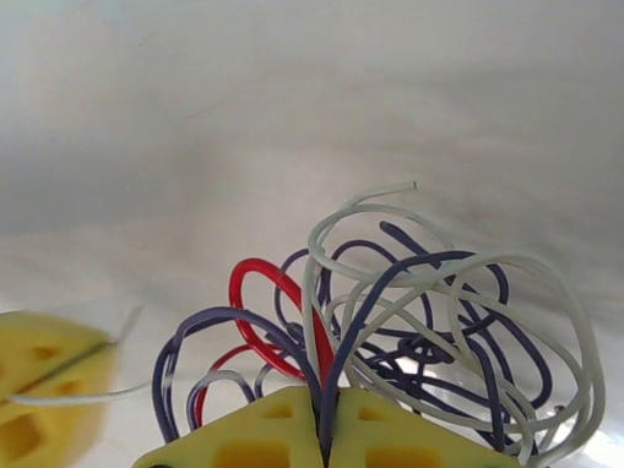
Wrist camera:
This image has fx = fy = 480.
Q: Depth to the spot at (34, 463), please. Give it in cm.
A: 12.8 cm
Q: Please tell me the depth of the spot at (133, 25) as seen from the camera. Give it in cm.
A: 22.6 cm
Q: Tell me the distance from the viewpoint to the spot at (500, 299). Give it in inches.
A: 5.5 in
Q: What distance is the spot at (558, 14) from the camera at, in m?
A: 0.125 m
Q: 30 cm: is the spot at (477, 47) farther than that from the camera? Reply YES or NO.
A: NO
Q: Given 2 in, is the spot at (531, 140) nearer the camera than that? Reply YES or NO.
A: NO
